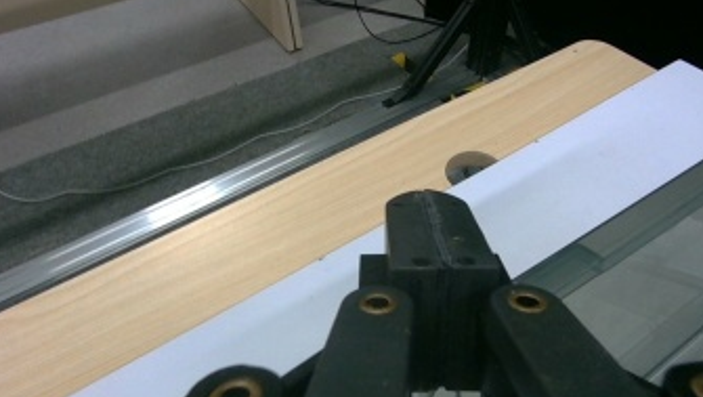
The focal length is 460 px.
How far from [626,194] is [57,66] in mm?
1906

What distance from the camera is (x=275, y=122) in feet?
4.668

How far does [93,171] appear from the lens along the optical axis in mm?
1344

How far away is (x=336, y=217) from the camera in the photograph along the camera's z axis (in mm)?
356

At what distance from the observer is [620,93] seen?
38.9 cm

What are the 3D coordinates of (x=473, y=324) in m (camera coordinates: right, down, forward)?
(0.022, 0.023, 0.081)

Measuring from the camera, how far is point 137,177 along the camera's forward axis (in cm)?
131.9

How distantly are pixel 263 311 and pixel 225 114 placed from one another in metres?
1.266

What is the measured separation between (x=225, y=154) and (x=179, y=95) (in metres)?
0.339

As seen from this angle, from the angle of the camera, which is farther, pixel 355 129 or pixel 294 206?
pixel 355 129

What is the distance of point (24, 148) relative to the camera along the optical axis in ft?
4.670

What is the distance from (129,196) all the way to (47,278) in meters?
0.317

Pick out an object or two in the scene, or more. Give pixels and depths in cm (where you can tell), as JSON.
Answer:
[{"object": "lid", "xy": [697, 251]}, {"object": "metal rail", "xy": [152, 223], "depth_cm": 111.6}, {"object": "wooden table", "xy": [202, 261], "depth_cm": 34.1}]

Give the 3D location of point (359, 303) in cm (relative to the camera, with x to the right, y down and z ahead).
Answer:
(0.1, 1.7, 7.3)

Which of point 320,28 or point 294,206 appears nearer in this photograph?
point 294,206

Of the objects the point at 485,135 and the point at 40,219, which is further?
the point at 40,219

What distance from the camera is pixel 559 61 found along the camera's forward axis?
0.458 metres

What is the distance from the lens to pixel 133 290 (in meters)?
0.330
